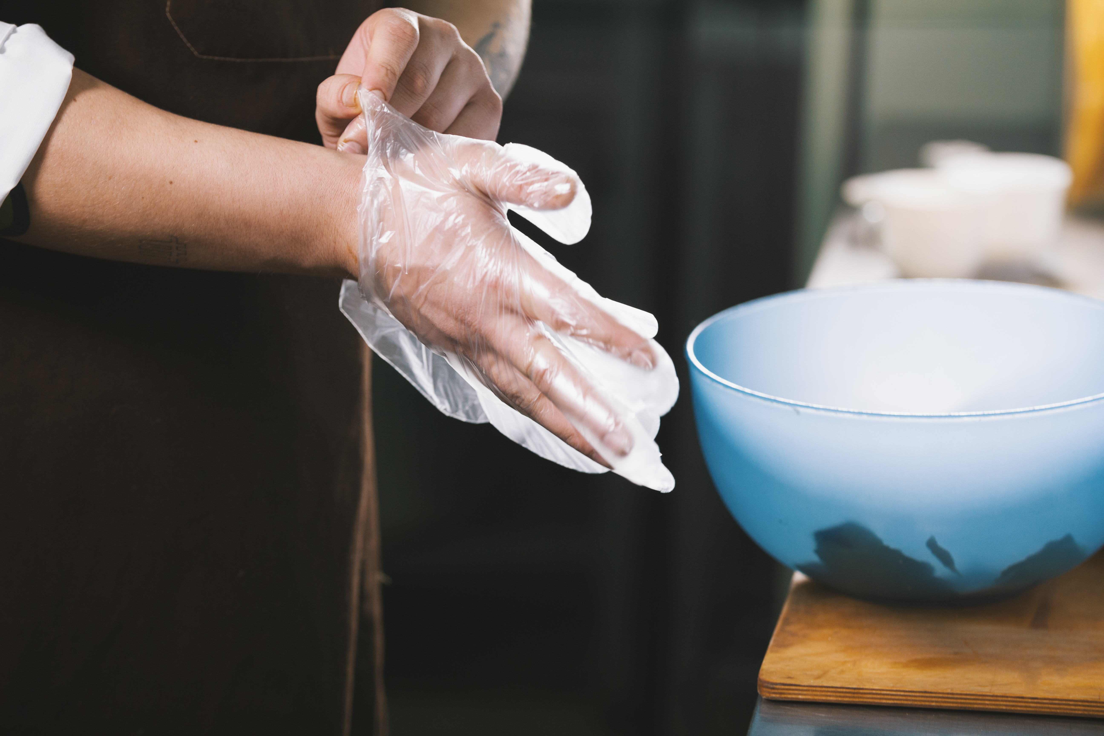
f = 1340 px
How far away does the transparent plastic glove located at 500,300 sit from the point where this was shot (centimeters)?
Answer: 66.4
